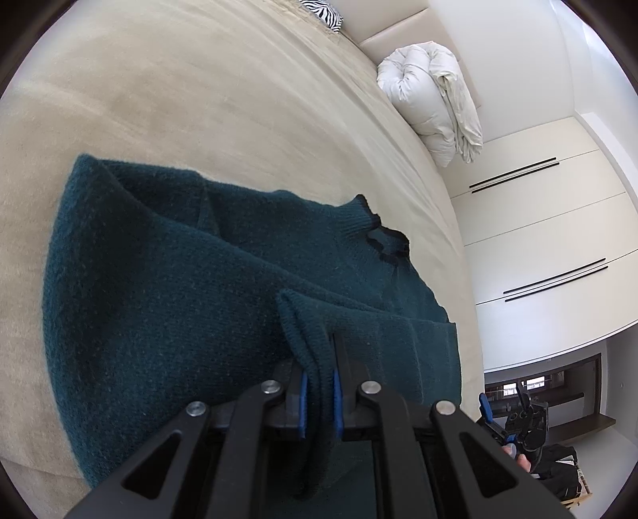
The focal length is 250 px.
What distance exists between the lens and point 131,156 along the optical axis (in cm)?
7.8

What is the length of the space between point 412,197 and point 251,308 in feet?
1.465

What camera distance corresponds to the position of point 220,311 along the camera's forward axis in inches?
3.53

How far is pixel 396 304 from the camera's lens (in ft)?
0.728

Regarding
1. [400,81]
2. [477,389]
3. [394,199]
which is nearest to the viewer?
[394,199]

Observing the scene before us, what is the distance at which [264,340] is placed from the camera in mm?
102

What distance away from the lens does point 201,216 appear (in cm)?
9.5

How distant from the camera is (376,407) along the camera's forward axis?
0.068 meters

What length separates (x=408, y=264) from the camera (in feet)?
0.895

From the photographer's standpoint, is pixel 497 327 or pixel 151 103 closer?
pixel 151 103

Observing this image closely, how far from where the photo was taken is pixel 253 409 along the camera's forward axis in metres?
0.065

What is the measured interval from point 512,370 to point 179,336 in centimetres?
187.6

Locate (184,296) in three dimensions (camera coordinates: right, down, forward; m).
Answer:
(-0.049, 0.008, 0.080)

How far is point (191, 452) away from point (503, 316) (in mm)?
1855

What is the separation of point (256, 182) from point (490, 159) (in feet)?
7.870

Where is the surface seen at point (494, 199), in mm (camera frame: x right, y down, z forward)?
(1450, -617, 1553)

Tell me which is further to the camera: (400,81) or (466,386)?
(400,81)

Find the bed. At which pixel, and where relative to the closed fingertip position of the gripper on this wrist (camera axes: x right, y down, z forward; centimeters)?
(199, 100), offset (-7.7, -14.8, -1.7)
